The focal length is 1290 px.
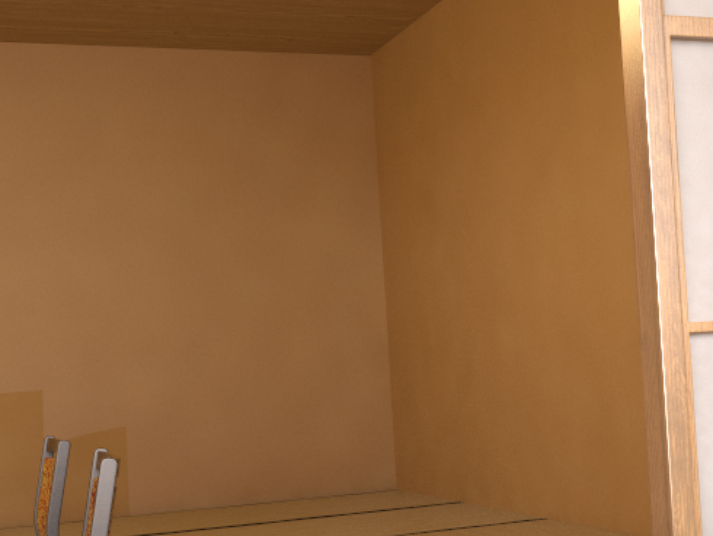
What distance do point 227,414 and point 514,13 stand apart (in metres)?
2.75

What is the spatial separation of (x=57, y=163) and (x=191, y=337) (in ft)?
3.74

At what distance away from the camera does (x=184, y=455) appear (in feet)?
22.9

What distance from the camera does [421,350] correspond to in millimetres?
6899

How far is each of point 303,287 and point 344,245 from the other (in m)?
0.34

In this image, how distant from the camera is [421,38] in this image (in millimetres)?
6768

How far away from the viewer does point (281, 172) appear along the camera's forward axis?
731 centimetres

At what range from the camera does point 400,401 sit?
7.23 metres

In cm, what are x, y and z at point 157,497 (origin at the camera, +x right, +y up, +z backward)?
(-106, -122, -693)

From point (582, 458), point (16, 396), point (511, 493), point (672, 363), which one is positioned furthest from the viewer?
point (16, 396)

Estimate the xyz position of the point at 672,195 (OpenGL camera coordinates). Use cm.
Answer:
(30, 7, -123)

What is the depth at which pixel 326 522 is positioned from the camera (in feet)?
19.5

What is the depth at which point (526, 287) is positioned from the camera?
5.64 metres

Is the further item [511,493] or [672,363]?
[511,493]

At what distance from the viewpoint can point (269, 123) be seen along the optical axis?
7.32 meters

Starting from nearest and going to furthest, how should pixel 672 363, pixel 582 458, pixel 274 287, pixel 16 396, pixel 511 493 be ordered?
pixel 672 363 → pixel 582 458 → pixel 511 493 → pixel 16 396 → pixel 274 287

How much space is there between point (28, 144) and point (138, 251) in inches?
30.6

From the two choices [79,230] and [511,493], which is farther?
[79,230]

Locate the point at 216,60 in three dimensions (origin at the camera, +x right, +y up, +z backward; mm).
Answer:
(-765, 1135, -7259)

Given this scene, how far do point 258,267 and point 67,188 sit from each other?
3.56 feet

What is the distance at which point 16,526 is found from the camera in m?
6.70

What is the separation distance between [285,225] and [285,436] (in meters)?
1.18

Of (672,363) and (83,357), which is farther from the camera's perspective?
(83,357)
